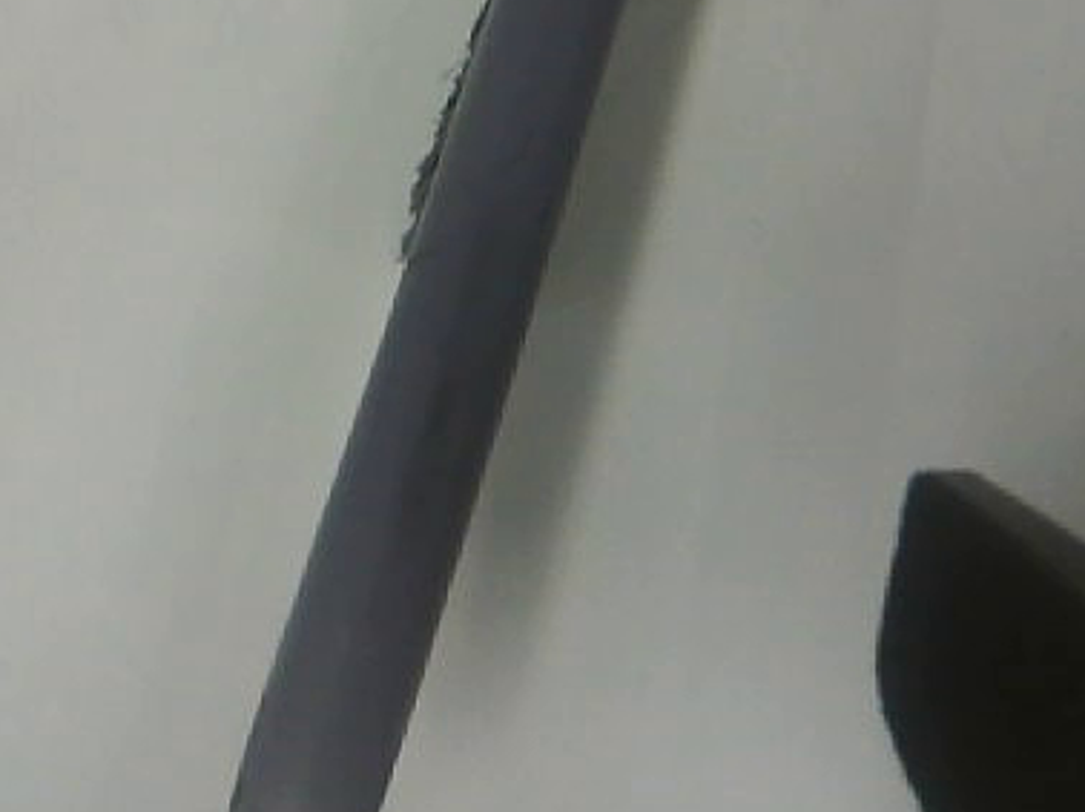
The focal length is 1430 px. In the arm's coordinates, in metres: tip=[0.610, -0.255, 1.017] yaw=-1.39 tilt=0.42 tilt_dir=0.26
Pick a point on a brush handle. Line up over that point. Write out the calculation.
Brush handle: at (391, 526)
Going straight down, the gripper lands at: (413, 408)
Gap right in the picture ≈ -0.004 m
Gap up in the picture ≈ -0.022 m
Picture right, in the arm's axes = (cos(yaw), sin(yaw)) = (cos(-1.39), sin(-1.39)) = (0.180, -0.984)
Picture up, in the arm's axes = (-sin(yaw), cos(yaw)) = (0.984, 0.180)
Move = gap right × picture right + gap up × picture up = -0.004 × (0.180, -0.984) + (-0.022) × (0.984, 0.180) = (-0.022, 0.000) m
Goal = tip + move = (0.610, -0.255) + (-0.022, 0.000) = (0.588, -0.255) m
Distance to move = √((-0.022)² + 0.000²) = 0.022 m
Already lined up (within 0.02 m)? 0.022 ≥ 0.02, so no
